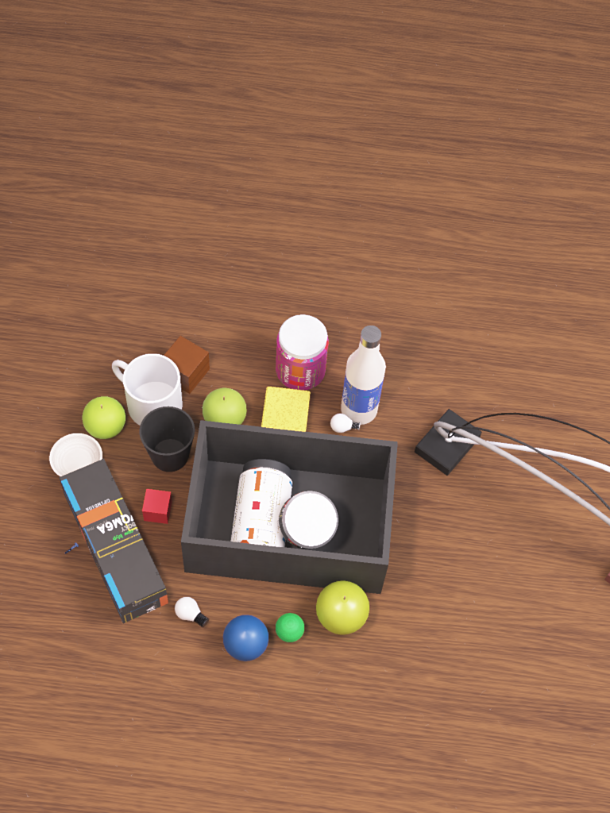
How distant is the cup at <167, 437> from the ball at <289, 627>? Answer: ~1.2 feet
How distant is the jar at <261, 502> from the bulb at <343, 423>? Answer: ~0.7 feet
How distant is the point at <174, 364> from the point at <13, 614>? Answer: ~1.5 feet
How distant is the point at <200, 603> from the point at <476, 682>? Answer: ~1.4 feet
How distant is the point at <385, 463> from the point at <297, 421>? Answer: ~0.5 feet
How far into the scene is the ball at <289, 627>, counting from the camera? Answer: ~6.1 feet
